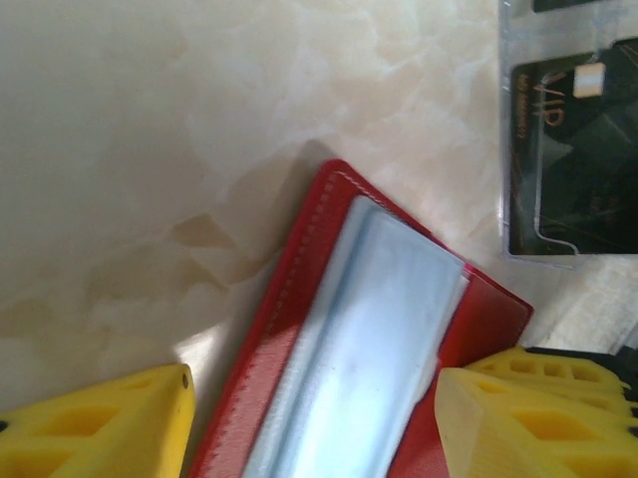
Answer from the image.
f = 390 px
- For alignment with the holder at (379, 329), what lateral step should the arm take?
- right: 0.8 in
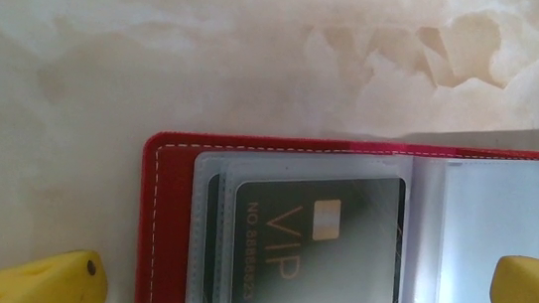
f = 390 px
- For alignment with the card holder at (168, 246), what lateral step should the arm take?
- left: 1.3 in
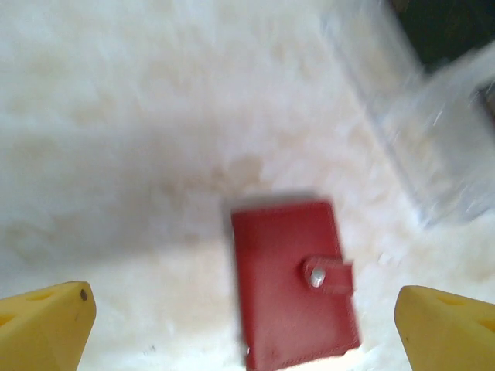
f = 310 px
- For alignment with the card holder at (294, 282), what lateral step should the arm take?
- right: 1.3 in
